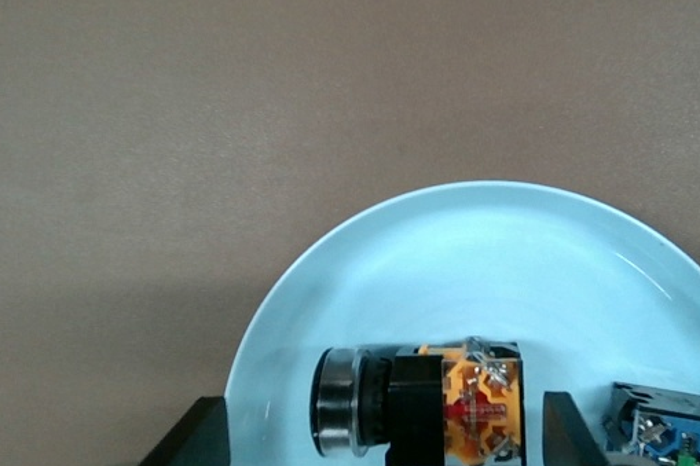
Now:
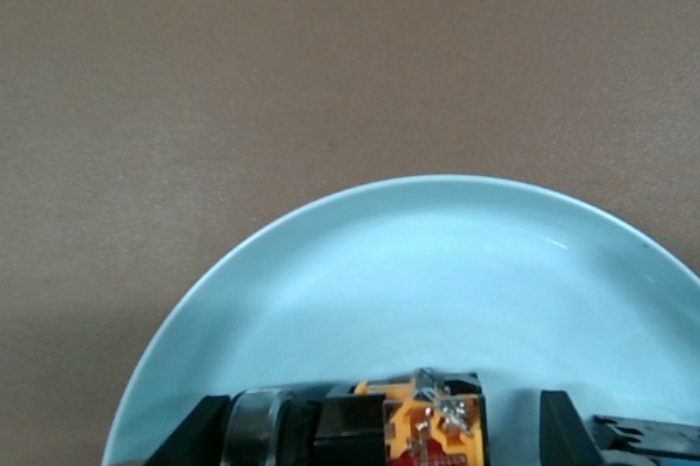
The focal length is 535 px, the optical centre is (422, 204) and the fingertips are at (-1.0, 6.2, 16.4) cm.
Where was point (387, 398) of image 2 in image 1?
[444, 358]
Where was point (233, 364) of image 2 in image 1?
[321, 327]
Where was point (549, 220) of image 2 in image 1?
[582, 220]
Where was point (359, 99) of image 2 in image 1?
[424, 112]
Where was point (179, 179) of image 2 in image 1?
[276, 175]
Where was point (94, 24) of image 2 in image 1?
[207, 45]
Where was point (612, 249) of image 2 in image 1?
[634, 246]
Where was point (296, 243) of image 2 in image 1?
[372, 233]
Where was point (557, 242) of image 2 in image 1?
[588, 238]
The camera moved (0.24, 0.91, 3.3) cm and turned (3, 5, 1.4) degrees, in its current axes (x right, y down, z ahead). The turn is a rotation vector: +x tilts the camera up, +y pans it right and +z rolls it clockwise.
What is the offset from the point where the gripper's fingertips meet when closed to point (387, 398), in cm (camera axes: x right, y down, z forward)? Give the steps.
Same point in image 1: (444, 358)
Lens distortion: small
Without the rotation = (444, 358) rotated by (-3, -5, -1.4) degrees = (401, 389)
Disparity in x = 401 − 387 = 14 px
Pixels from centre = 401 − 422 = -21 px
Depth = (focal length × move right − pixels from centre × move ahead) / disparity = (535 × 0.24 − (-21) × 3.3) / 14 = (128.4 − (-69.3)) / 14 = 197.7 / 14 = 14.1 cm
Right of the camera = (x − centre x) × depth / focal length = (387 − 422) × 14.1 / 535 = -0.9 cm
Down from the camera = (y − centre y) × depth / focal length = (398 − 204) × 14.1 / 535 = 5.1 cm
Offset = (right, down, depth) − fingertips = (-0.9, 5.1, 14.1) − (-1.0, 6.2, 16.4) = (0.1, -1.1, -2.3) cm
Between the fingers? maybe
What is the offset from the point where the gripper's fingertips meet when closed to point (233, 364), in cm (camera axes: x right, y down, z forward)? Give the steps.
Same point in image 1: (321, 327)
Lens distortion: small
Without the rotation = (321, 327) rotated by (-3, -5, -1.4) degrees = (273, 363)
Disparity in x = 273 − 233 = 40 px
Pixels from centre = 273 − 422 = -149 px
Depth = (focal length × move right − pixels from centre × move ahead) / disparity = (535 × 0.24 − (-149) × 3.3) / 40 = (128.4 − (-491.7)) / 40 = 620.1 / 40 = 15.5 cm
Right of the camera = (x − centre x) × depth / focal length = (233 − 422) × 15.5 / 535 = -5.5 cm
Down from the camera = (y − centre y) × depth / focal length = (364 − 204) × 15.5 / 535 = 4.6 cm
Offset = (right, down, depth) − fingertips = (-5.5, 4.6, 15.5) − (-1.0, 6.2, 16.4) = (-4.5, -1.6, -0.9) cm
Between the fingers? maybe
